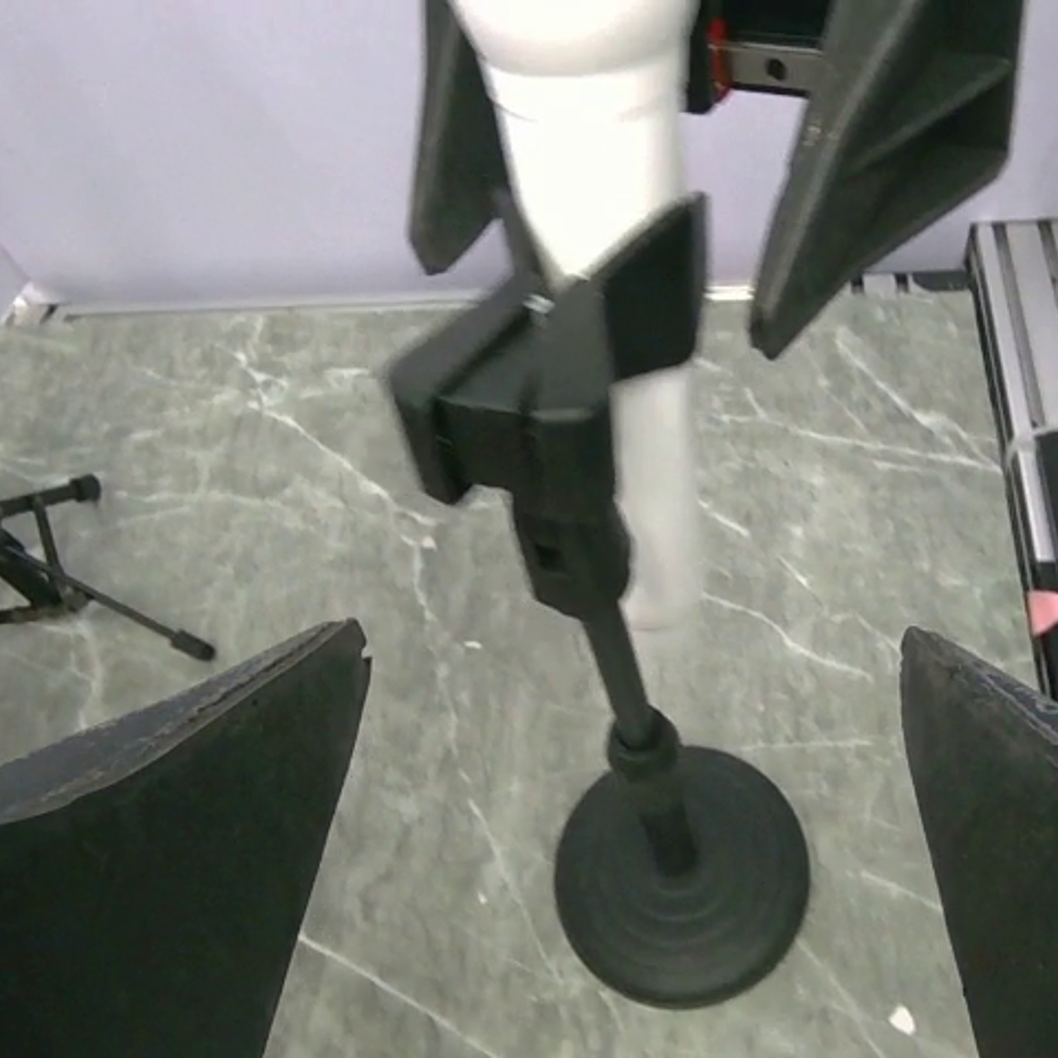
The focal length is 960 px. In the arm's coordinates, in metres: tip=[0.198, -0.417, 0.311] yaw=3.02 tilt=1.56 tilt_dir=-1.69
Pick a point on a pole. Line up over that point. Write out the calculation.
Pole: at (629, 662)
Going straight down, the gripper lands at: (741, 1032)
Error right in the picture ~ -0.014 m
Error up in the picture ~ 0.045 m
Picture right, in the arm's axes = (cos(yaw), sin(yaw)) = (cos(3.02), sin(3.02)) = (-0.993, 0.121)
Picture up, in the arm's axes = (-sin(yaw), cos(yaw)) = (-0.121, -0.993)
Move = error right * picture right + error up * picture up = -0.014 * (-0.993, 0.121) + 0.045 * (-0.121, -0.993) = (0.008, -0.046) m
Target = tip + move = (0.198, -0.417) + (0.008, -0.046) = (0.206, -0.463) m
Length of the move = sqrt(0.008**2 + (-0.046)**2) = 0.047 m
Already lined up (within 0.02 m)? 0.047 >= 0.02, so no
